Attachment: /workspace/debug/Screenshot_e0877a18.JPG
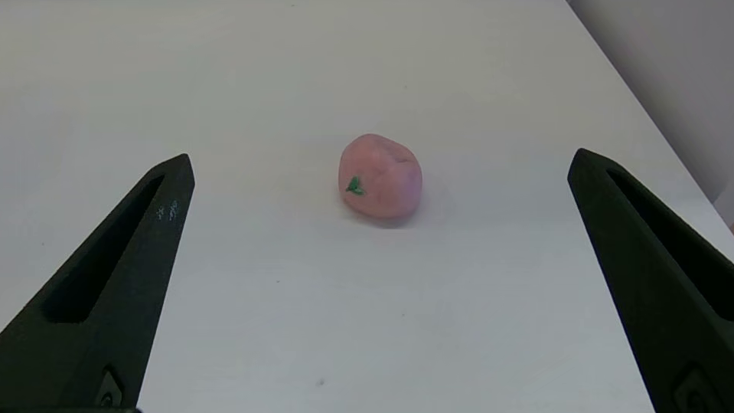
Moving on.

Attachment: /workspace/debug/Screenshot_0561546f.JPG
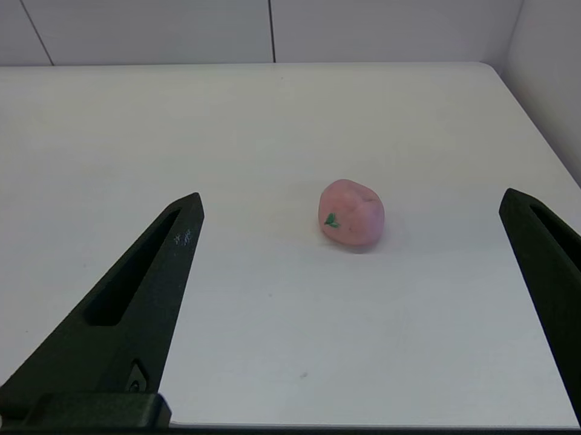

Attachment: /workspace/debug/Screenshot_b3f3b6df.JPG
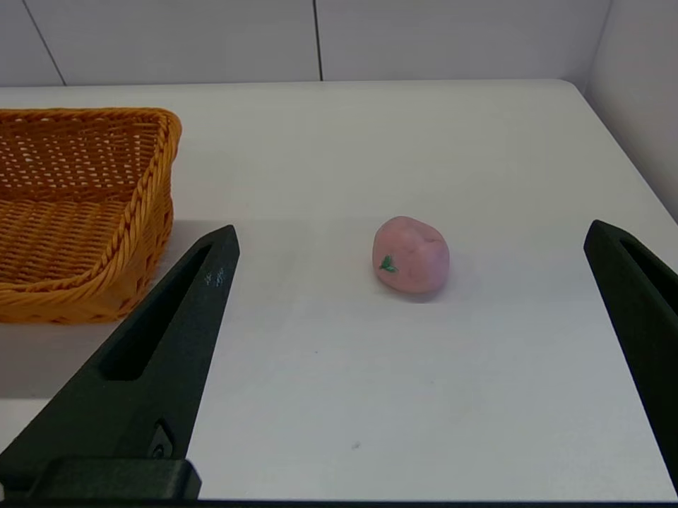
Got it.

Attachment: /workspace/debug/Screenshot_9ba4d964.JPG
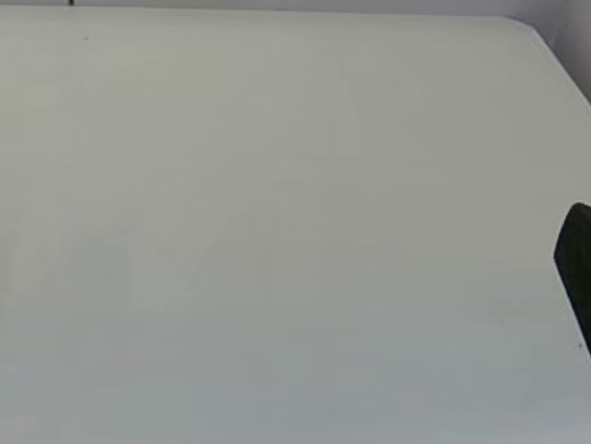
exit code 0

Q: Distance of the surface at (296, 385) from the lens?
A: approximately 34.9 centimeters
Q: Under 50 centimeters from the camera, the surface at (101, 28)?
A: no
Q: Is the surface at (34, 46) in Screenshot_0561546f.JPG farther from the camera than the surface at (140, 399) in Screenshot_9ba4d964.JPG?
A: yes
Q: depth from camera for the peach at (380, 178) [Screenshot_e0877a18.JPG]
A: approximately 31.6 centimeters
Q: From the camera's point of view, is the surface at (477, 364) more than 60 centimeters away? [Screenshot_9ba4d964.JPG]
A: no
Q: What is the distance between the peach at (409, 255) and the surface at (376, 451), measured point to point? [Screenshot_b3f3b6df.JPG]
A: approximately 12.9 centimeters
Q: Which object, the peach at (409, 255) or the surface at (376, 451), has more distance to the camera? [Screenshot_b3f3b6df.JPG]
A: the peach at (409, 255)
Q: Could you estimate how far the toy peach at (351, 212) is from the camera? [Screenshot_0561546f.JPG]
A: approximately 31.2 centimeters
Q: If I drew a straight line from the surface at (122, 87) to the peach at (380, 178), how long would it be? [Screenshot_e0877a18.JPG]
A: approximately 29.7 centimeters
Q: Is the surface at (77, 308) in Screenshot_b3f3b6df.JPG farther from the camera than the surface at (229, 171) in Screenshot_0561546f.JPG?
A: no
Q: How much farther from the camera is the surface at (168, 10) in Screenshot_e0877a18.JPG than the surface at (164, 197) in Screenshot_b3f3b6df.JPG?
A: 23.6 centimeters
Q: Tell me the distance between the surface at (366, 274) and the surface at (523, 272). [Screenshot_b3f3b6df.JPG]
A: approximately 12.2 centimeters
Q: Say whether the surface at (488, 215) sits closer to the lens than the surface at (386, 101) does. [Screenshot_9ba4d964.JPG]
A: yes
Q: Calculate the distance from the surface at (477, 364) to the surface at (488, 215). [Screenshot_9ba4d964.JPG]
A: approximately 11.7 centimeters
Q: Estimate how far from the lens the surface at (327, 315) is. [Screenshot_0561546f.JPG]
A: approximately 28.6 centimeters
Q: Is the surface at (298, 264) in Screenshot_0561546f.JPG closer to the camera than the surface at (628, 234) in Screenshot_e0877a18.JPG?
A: no
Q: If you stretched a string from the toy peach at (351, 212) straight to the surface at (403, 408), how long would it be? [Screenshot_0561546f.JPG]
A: approximately 14.6 centimeters
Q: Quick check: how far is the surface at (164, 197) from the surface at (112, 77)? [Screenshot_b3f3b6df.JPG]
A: approximately 44.6 centimeters
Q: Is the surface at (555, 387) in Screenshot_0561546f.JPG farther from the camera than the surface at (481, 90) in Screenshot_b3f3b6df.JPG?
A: no
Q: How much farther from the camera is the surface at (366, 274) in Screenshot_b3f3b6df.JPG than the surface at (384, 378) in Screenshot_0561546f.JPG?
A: 10.9 centimeters
